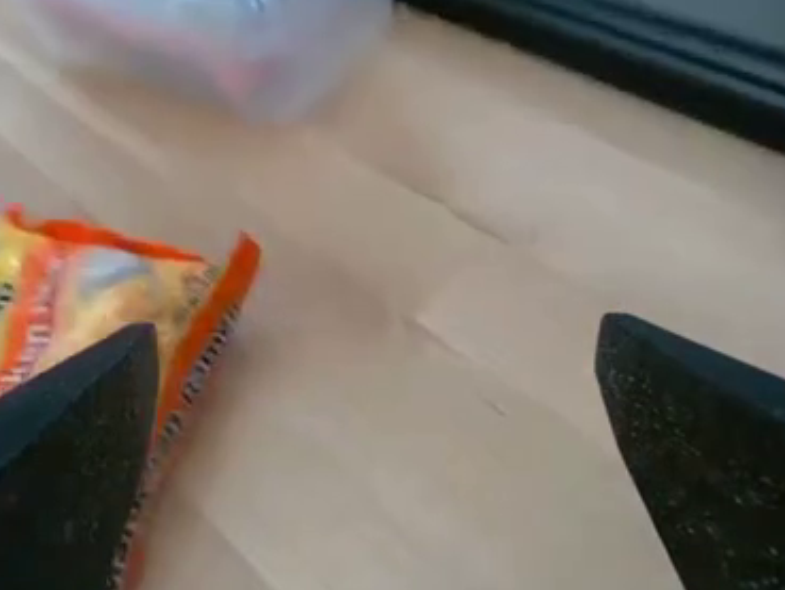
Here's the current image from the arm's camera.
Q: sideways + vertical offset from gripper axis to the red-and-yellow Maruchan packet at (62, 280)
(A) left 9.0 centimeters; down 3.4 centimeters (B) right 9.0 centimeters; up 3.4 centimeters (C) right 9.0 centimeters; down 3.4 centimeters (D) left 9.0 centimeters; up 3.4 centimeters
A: (A) left 9.0 centimeters; down 3.4 centimeters
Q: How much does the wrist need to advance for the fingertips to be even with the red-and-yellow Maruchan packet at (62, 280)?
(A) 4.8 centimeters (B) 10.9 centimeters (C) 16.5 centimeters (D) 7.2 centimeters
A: (B) 10.9 centimeters
